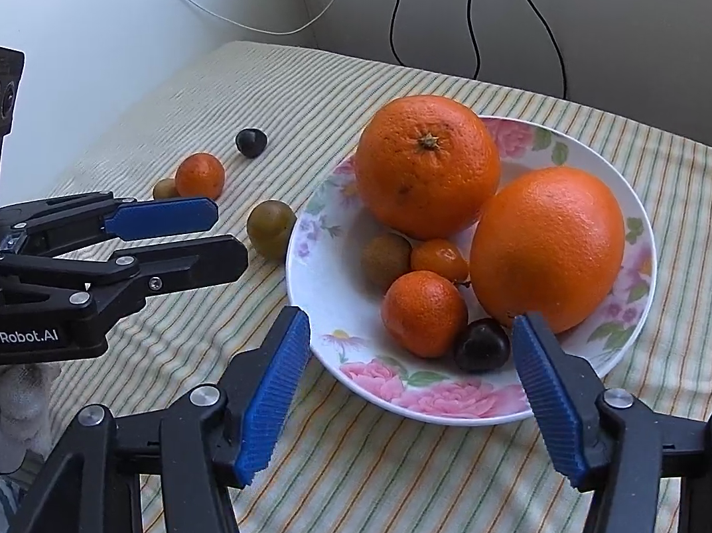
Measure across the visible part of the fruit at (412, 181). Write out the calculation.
Physical size ≈ 6.9 cm
Endpoints: (381, 222), (469, 108)
Apparent size = √((469 - 381)² + (222 - 108)²) = 144 px
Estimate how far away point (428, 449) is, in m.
0.148
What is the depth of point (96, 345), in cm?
8.9
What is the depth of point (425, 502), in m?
0.133
